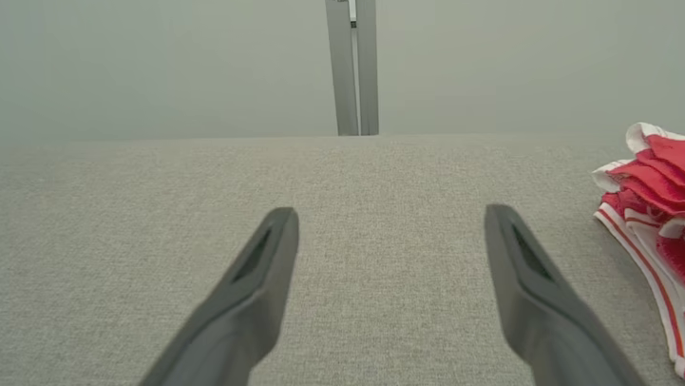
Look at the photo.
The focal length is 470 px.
Comparing how far pixel (496,34) and pixel (91,136) are from the camera, the nearer is pixel (496,34).
Pixel (202,327) appears at a camera distance of 0.078 metres.
Checking pixel (425,217) against pixel (22,49), the one with less depth is pixel (425,217).
Along the camera's viewing axis, pixel (430,369) is 0.240 metres out.
In this image, the depth of pixel (80,103) is roughly 0.858 metres.
